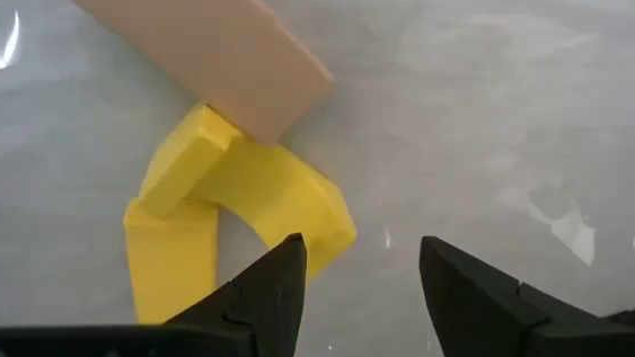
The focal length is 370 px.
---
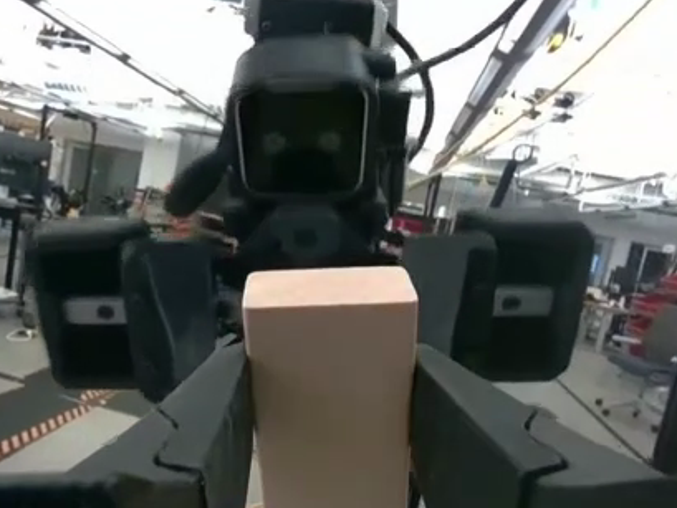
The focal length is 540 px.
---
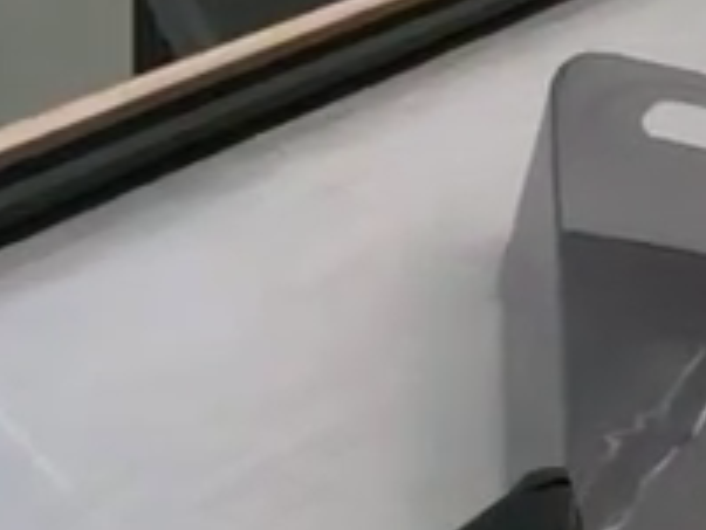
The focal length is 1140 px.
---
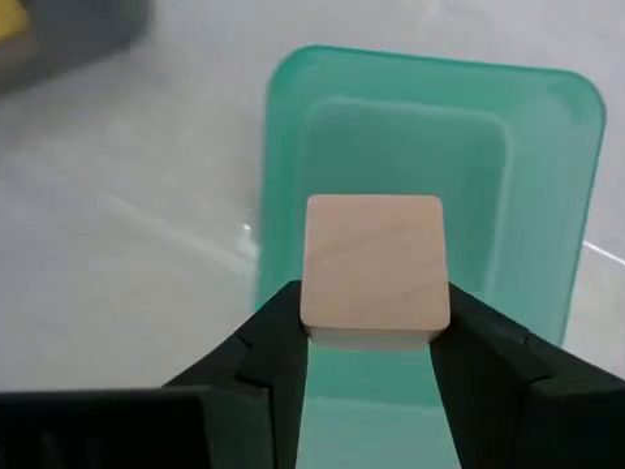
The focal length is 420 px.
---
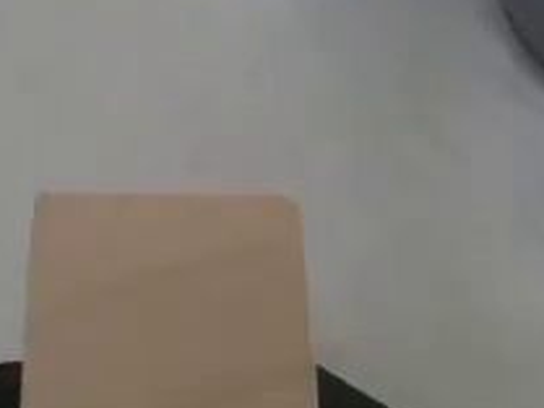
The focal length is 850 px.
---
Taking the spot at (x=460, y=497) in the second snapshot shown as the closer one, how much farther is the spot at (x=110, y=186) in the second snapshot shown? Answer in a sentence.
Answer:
The gap is 500.2 centimetres.
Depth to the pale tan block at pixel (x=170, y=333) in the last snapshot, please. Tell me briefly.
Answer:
Close to 8.3 centimetres.
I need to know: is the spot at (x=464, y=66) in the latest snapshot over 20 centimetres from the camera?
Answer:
no
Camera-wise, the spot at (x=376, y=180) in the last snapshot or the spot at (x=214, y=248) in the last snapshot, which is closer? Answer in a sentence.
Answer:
The closer one is the spot at (x=214, y=248) in the last snapshot.
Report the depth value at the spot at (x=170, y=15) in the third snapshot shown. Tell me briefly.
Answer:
About 95.1 centimetres.
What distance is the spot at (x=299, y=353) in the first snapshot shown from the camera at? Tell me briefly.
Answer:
20.6 centimetres or so.
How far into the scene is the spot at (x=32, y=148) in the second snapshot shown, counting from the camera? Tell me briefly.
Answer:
384.0 centimetres.
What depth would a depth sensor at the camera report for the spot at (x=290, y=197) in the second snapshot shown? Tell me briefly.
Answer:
About 18.3 centimetres.
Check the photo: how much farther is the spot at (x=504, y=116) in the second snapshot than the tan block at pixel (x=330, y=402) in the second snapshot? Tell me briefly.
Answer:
Something like 482.0 centimetres.
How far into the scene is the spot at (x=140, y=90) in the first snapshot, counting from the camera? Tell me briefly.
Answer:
About 11.3 centimetres from the camera.
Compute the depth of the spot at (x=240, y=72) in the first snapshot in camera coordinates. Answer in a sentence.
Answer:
That's 10.0 centimetres.
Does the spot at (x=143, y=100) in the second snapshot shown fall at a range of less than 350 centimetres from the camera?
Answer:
no
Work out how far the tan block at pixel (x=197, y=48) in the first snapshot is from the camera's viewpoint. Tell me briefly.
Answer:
Depth: 9.5 centimetres.
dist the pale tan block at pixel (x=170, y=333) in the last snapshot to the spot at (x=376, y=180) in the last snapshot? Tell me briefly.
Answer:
About 6.7 centimetres, straight-line.
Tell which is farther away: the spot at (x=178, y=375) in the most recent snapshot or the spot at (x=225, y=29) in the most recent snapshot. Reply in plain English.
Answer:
The spot at (x=225, y=29) in the most recent snapshot, I'd say.
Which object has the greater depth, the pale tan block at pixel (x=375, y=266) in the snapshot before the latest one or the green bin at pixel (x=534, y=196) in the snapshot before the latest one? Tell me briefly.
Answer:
The green bin, by depth.
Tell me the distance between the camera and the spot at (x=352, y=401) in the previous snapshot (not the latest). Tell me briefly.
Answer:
About 24.4 centimetres from the camera.
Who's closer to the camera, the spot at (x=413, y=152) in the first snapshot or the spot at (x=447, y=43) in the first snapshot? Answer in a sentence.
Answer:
It looks like the spot at (x=447, y=43) in the first snapshot is nearer.
